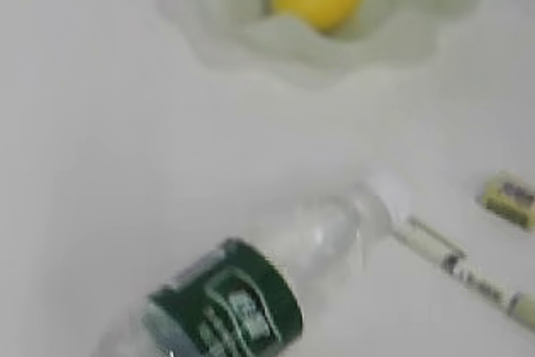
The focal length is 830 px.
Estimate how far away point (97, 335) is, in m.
0.426
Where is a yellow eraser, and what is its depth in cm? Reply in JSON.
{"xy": [512, 199], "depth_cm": 46.6}
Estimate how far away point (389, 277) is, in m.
0.447
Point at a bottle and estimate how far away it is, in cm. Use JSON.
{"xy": [231, 311], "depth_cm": 36.8}
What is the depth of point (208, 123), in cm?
52.2
